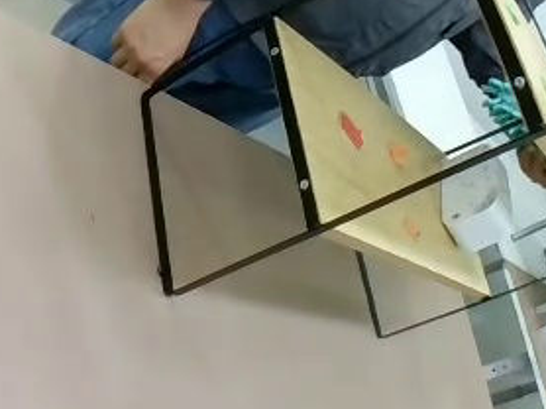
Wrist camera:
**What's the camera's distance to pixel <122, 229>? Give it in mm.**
~592 millimetres

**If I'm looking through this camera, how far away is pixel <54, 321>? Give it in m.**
~0.490 metres

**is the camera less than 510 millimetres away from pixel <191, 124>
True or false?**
False

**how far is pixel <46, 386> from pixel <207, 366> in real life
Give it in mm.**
~179 millimetres

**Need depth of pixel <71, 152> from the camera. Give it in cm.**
~57.6 centimetres

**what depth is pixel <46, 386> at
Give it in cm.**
~45.9 centimetres

